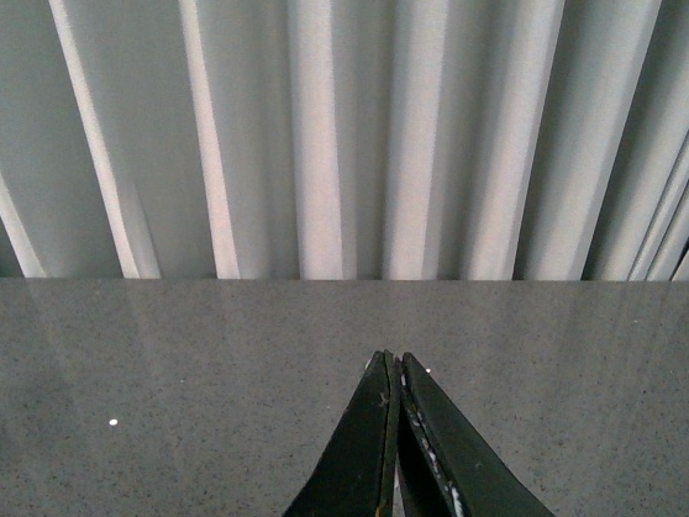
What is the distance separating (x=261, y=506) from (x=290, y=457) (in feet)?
0.154

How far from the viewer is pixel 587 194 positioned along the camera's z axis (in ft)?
1.870

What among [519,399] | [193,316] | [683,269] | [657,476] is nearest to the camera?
[657,476]

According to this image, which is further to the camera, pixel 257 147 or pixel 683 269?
pixel 683 269

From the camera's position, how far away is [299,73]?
0.521 metres

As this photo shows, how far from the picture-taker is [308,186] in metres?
0.590

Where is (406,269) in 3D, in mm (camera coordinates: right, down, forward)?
(82, 15, 648)

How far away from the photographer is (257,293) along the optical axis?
2.046ft

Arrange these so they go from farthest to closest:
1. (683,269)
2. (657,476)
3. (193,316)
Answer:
1. (683,269)
2. (193,316)
3. (657,476)

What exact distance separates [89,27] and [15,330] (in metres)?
0.342

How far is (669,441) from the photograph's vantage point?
0.413m

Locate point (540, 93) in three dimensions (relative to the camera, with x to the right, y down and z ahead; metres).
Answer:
(0.201, -0.170, 0.502)

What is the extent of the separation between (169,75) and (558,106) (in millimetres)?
438

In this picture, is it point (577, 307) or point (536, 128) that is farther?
point (577, 307)

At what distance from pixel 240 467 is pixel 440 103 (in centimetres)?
40.0

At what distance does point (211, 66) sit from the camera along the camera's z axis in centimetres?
50.2

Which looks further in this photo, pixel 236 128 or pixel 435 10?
pixel 236 128

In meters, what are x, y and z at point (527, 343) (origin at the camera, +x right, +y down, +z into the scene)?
(0.198, 0.092, 0.530)

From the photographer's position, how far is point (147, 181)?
600 mm

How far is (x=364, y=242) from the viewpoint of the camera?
25.93 inches

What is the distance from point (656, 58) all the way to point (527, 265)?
0.909 ft

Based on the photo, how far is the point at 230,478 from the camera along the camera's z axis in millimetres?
381

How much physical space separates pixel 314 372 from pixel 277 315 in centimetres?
11.2
